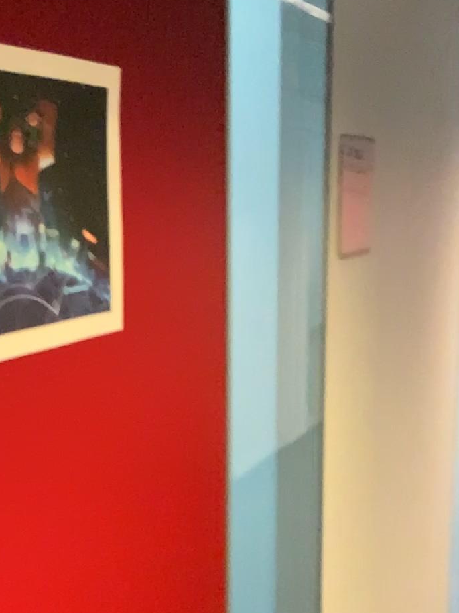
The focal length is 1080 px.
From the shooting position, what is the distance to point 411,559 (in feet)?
9.23

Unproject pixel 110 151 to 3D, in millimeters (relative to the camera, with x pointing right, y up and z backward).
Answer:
(-125, 161, -1147)

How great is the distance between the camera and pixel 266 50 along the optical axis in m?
1.88

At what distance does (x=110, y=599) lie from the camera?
1214 millimetres

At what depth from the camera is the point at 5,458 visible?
1008mm

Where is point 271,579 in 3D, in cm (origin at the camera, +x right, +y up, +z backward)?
(8, -51, -199)

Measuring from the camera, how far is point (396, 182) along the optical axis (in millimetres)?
2501

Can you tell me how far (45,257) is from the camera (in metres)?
1.06

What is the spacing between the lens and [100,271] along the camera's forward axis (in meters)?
1.15

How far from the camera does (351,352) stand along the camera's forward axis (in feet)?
6.57

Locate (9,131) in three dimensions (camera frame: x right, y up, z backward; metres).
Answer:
(-0.20, 0.16, -0.99)

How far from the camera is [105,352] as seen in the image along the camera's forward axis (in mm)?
1180

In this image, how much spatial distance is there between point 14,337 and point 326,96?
3.45ft

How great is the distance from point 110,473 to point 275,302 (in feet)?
2.61
